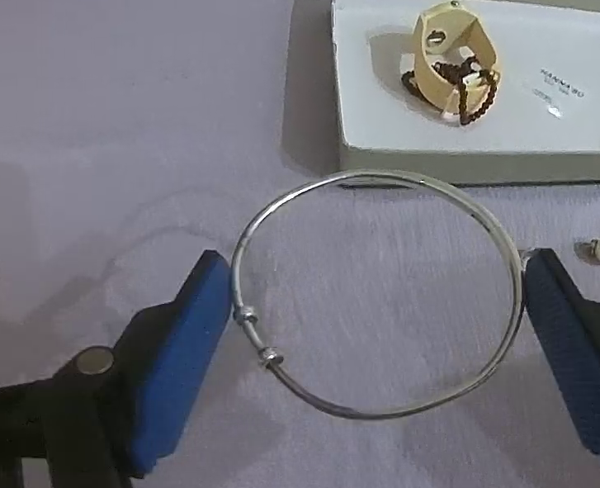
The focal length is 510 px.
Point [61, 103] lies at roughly 282 millimetres from the camera.
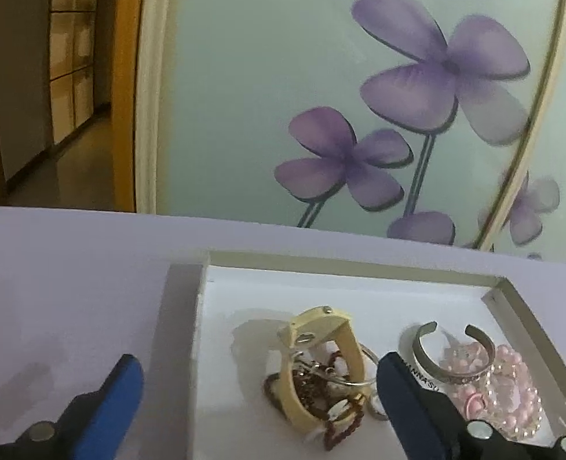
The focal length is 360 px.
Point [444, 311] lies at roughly 290 millimetres from the camera.
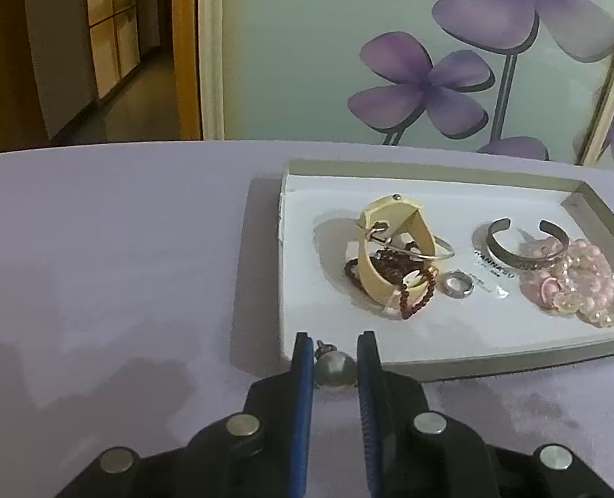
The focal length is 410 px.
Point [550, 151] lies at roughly 778 millimetres from the camera.
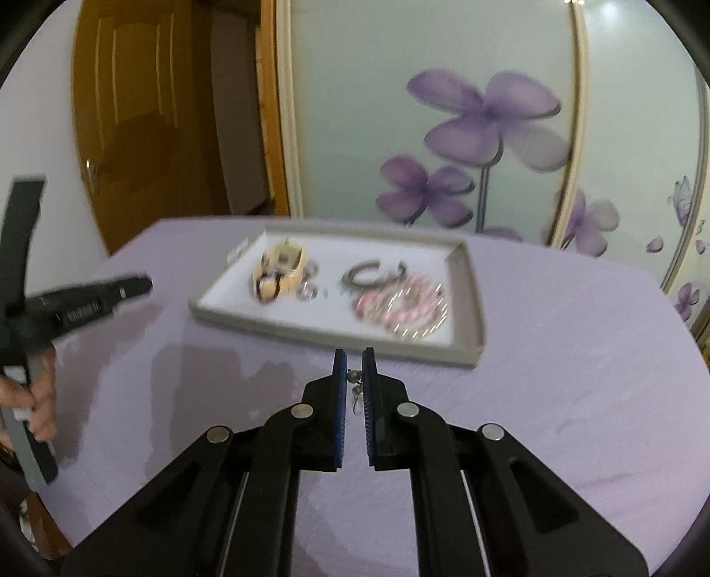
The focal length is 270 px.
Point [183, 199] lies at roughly 1351 millimetres from the camera.
